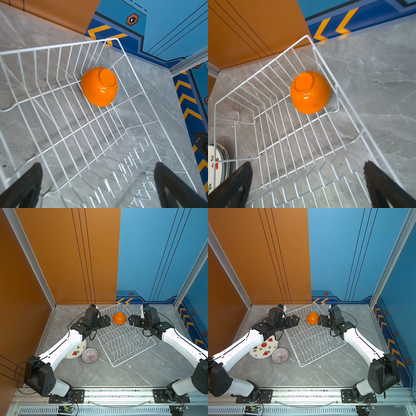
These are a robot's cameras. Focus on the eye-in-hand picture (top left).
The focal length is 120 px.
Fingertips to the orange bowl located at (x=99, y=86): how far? 0.237 metres.
